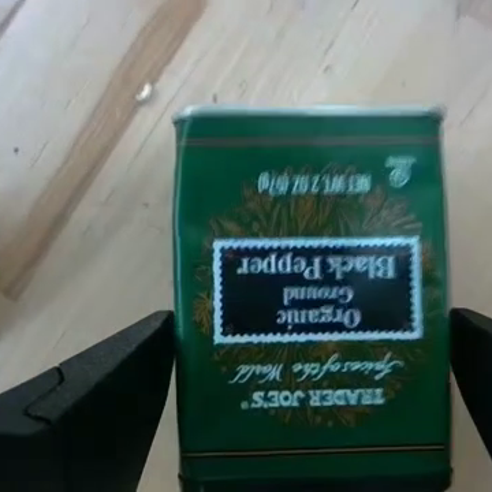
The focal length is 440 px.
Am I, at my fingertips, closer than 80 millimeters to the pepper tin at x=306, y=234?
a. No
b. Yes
b
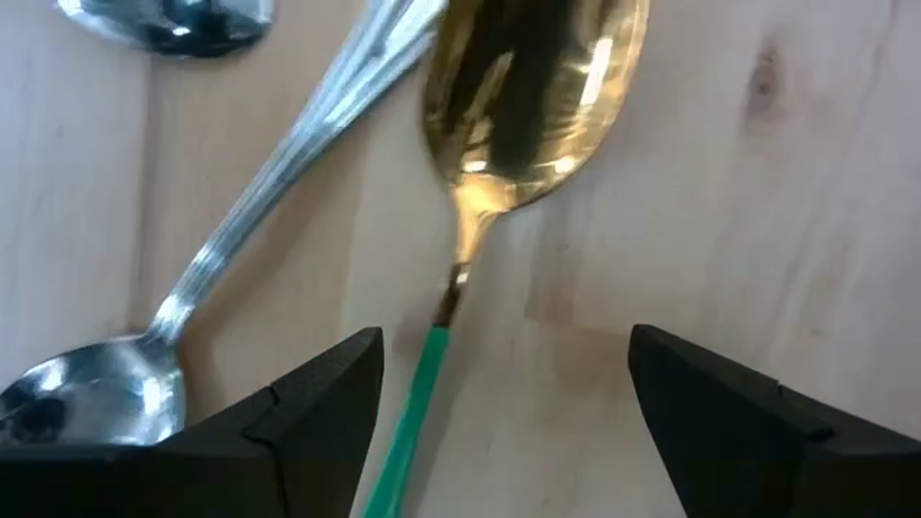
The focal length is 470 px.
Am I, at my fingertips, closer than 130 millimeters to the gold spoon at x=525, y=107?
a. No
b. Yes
b
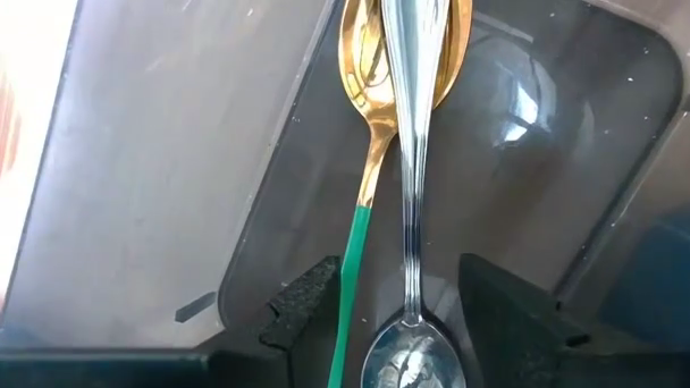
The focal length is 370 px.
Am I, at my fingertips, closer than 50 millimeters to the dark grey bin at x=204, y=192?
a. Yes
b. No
b
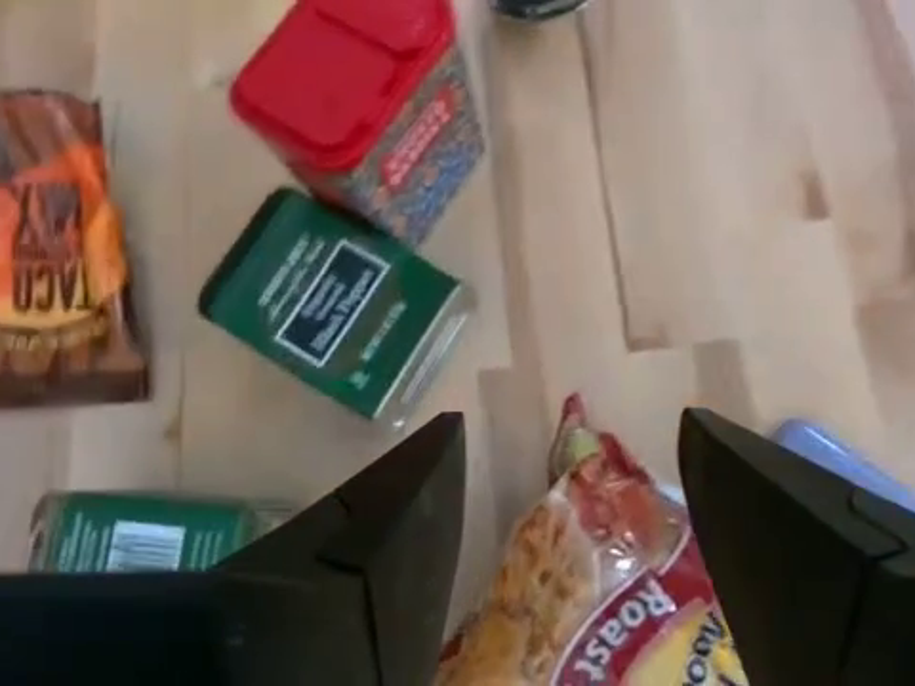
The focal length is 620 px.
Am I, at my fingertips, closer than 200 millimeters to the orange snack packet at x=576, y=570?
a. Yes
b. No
a
